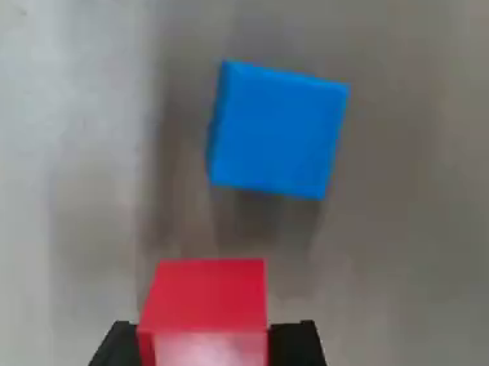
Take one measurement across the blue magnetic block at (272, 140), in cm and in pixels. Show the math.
Real size ≈ 3.6 cm
Opposite edges: (263, 193), (286, 71)
Apparent size = √((286 − 263)² + (193 − 71)²) = 124 px
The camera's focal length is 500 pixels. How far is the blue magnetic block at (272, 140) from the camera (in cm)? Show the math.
Depth = focal length × real size ÷ apparent size = 500 × 3.6 ÷ 124 = 14.5 cm
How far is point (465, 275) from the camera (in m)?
0.203
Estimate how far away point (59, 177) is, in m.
0.173
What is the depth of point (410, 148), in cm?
18.6
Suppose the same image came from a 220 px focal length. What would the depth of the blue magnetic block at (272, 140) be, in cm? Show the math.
Depth = focal length × real size ÷ apparent size = 220 × 3.6 ÷ 124 = 6.4 cm
